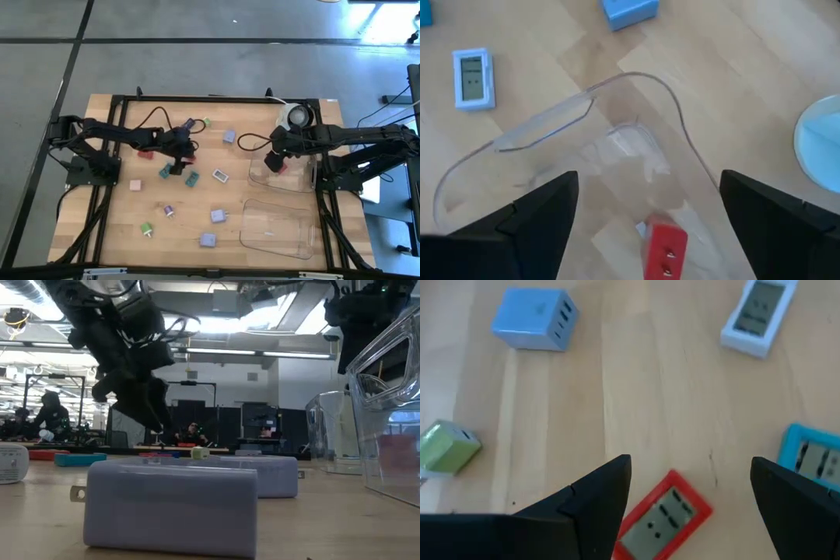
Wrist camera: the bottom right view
lateral correction for the red display @ column 663, row 523 (cm) = left 1.2
the red display @ column 663, row 523 distance along gripper axis (cm) = 2.8
EE-frame vertical error the red display @ column 663, row 523 (cm) = down 5.6
